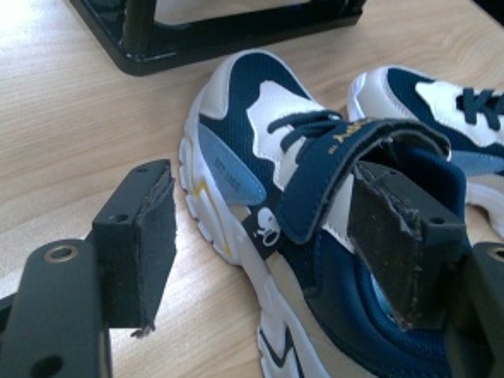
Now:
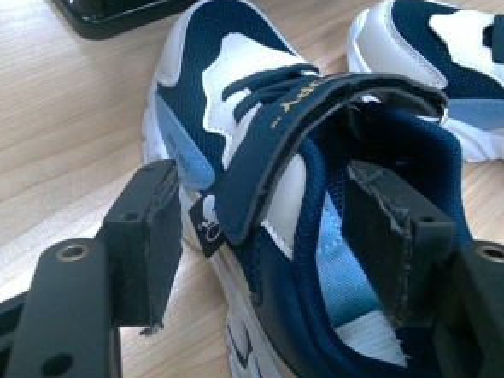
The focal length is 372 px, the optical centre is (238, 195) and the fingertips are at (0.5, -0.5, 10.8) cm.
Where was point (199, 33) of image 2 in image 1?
[241, 78]
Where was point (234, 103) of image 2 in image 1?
[281, 136]
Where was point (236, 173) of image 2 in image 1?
[298, 188]
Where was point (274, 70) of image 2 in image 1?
[306, 113]
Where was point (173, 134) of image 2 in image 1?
[222, 158]
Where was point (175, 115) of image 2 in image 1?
[225, 143]
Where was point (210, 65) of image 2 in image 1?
[253, 105]
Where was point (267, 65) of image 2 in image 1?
[299, 109]
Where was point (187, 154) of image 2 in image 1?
[238, 175]
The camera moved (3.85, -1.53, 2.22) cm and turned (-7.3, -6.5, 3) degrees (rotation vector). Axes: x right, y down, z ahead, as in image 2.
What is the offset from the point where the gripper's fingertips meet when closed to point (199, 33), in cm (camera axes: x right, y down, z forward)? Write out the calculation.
Same point in image 1: (241, 78)
Lens distortion: small
Corrected for the turn = (241, 78) rotated by (7.3, 6.5, -3) degrees = (277, 21)
Shift in x = 277 - 199 = 78 px
Pixels from centre = 277 - 238 = 39 px
Depth = (focal length · move right - pixels from centre · move ahead) / shift = (372 · 3.85 - 39 · 2.22) / 78 = (1432.2 - 86.58) / 78 = 1345.62 / 78 = 17.3 cm
Right of the camera = (x - centre x) · depth / focal length = (199 - 238) · 17.3 / 372 = -1.8 cm
Down from the camera = (y - centre y) · depth / focal length = (33 - 195) · 17.3 / 372 = -7.5 cm
Offset = (right, down, depth) - fingertips = (-1.8, -7.5, 17.3) - (0.5, -0.5, 10.8) = (-2.3, -7.0, 6.5) cm
Would closing now pinch that exact spot? no
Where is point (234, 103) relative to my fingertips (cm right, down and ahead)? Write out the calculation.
Same point in image 1: (281, 136)
Lens distortion: small
Corrected for the turn = (281, 136) rotated by (7.3, 6.5, -3) degrees = (322, 81)
Shift in x = 322 - 234 = 88 px
Pixels from centre = 322 - 238 = 84 px
Depth = (focal length · move right - pixels from centre · move ahead) / shift = (372 · 3.85 - 84 · 2.22) / 88 = (1432.2 - 186.48) / 88 = 1245.72 / 88 = 14.2 cm
Right of the camera = (x - centre x) · depth / focal length = (234 - 238) · 14.2 / 372 = -0.2 cm
Down from the camera = (y - centre y) · depth / focal length = (103 - 195) · 14.2 / 372 = -3.5 cm
Offset = (right, down, depth) - fingertips = (-0.2, -3.5, 14.2) - (0.5, -0.5, 10.8) = (-0.7, -3.0, 3.4) cm
Would closing now pinch that exact spot? no
